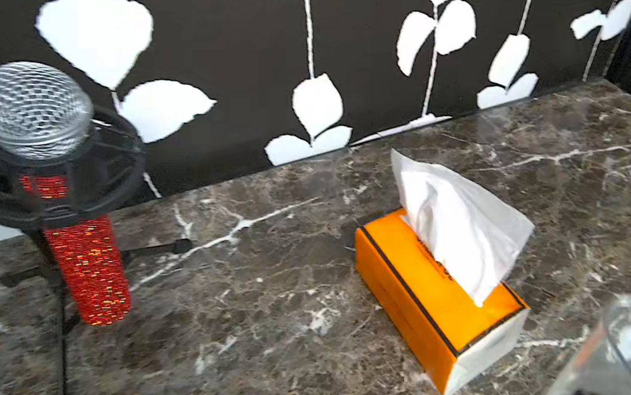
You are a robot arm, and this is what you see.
What depth would a depth sensor at the camera report for the spot at (x=557, y=152) in centimetres?
Looks like 59 centimeters.
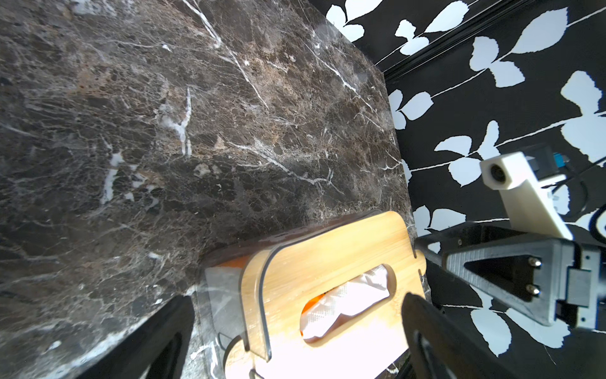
What depth would a depth sensor at the camera report for the spot at (x=98, y=207) in centimetres?
Looks like 16 centimeters.
